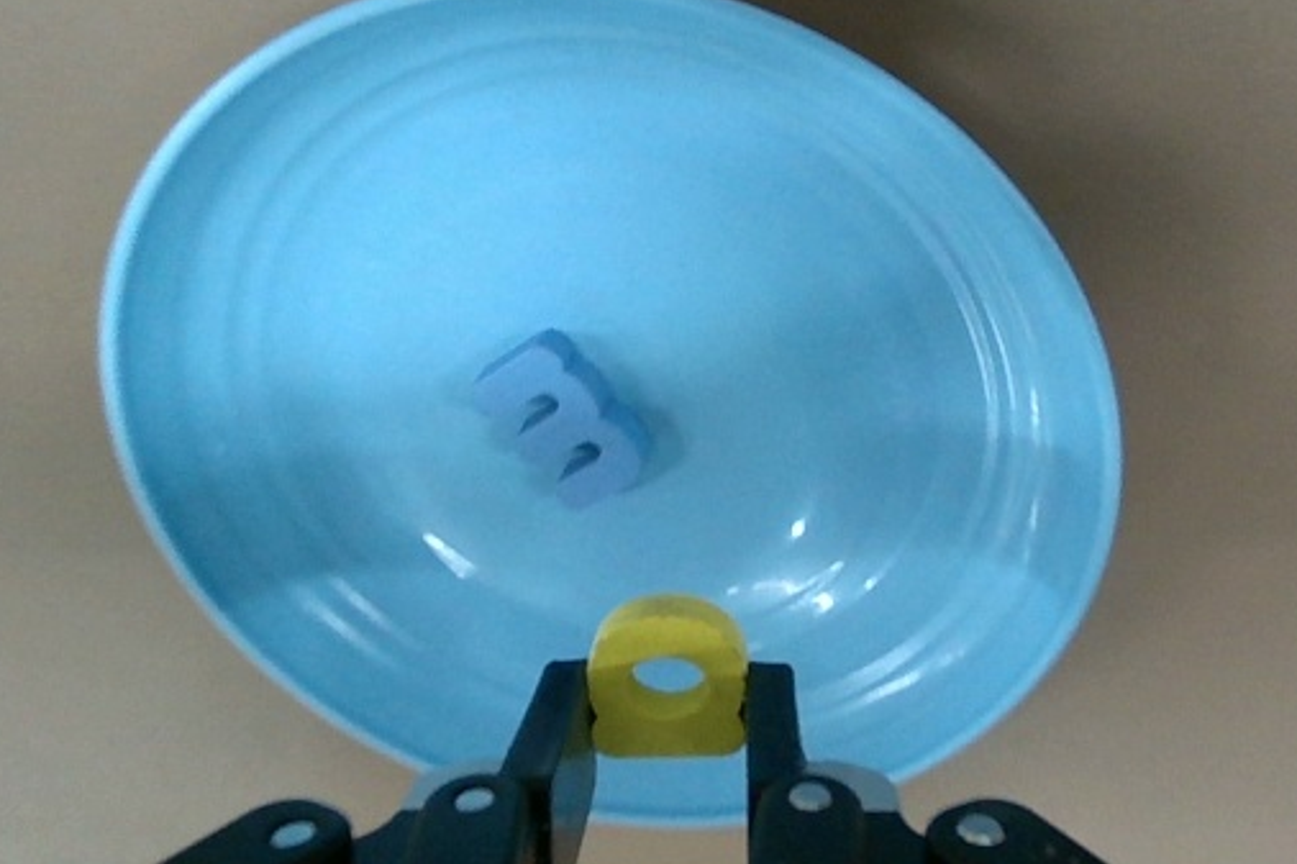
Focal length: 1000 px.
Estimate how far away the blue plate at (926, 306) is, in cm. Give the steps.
Physical span ≈ 18.8 cm
Edges: (100, 368), (1112, 379)
Span in the image = √((1112 - 100)² + (379 - 368)²) = 1012 px
Depth = focal length × physical span / span in the image = 1000 × 18.8 / 1012 = 18.6 cm
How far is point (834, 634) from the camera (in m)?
0.23
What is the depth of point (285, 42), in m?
0.16
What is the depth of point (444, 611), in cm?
23.5
